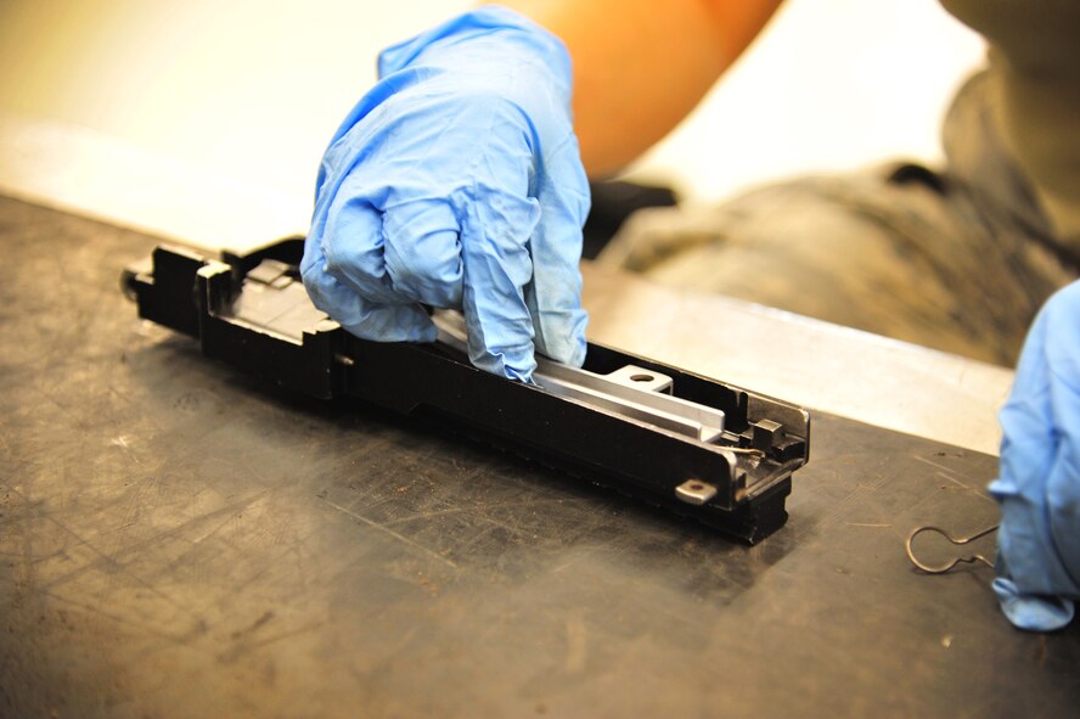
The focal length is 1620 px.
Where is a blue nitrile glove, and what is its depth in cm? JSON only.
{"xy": [457, 196], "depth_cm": 60.5}
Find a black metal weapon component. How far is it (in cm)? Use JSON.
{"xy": [536, 423], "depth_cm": 61.4}
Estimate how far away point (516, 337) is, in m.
0.621
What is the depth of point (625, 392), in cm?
62.4
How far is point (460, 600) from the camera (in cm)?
55.1
